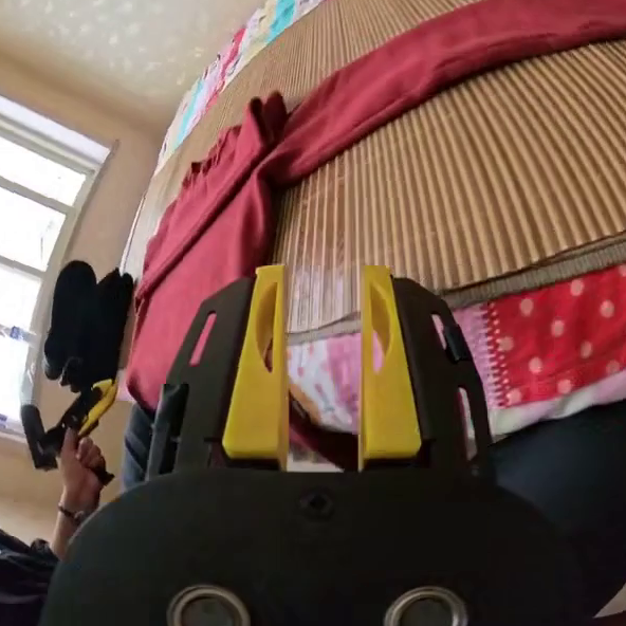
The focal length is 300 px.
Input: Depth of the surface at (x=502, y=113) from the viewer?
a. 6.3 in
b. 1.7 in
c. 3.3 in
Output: a. 6.3 in
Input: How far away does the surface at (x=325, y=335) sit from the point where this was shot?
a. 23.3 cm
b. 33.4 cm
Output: a. 23.3 cm
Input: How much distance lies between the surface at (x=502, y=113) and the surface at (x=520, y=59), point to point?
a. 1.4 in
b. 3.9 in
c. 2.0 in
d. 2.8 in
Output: d. 2.8 in
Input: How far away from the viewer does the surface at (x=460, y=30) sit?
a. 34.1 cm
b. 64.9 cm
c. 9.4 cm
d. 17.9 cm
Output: d. 17.9 cm
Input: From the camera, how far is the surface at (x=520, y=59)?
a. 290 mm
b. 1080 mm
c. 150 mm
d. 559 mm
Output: c. 150 mm
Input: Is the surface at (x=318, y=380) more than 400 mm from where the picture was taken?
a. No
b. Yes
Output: a. No
